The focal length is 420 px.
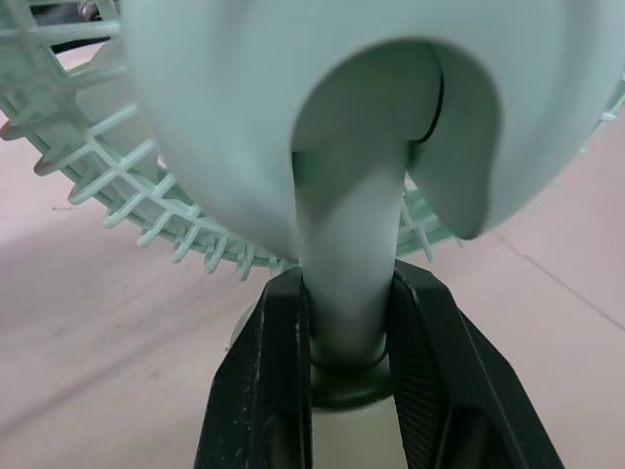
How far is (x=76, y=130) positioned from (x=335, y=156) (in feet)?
0.161

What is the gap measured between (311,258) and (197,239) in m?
0.032

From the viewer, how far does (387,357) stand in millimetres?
93

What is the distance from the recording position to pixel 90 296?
0.244 m

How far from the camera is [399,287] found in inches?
3.05

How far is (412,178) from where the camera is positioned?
6.8cm

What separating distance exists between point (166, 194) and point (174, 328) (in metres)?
0.158

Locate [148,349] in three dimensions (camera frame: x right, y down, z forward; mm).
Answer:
(-87, 61, 216)

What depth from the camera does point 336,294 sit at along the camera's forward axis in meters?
0.077

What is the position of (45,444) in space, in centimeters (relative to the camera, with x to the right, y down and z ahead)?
(-12.2, 9.6, 18.5)

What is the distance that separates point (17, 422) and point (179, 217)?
0.591ft

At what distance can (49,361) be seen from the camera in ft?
0.705

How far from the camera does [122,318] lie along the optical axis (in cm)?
23.1

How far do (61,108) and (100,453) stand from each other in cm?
17.0

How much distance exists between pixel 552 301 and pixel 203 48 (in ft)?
0.758

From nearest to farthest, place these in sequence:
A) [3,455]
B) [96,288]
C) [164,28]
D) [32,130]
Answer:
[164,28] < [32,130] < [3,455] < [96,288]

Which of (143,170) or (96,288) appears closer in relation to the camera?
(143,170)

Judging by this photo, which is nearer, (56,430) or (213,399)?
(213,399)

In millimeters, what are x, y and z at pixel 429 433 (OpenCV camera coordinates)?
(18, 30, 63)

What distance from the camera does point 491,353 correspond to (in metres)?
0.065

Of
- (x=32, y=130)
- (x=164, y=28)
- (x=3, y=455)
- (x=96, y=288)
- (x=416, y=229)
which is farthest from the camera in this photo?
(x=96, y=288)

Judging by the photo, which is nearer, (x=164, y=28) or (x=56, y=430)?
(x=164, y=28)

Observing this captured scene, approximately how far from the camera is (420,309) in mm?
69
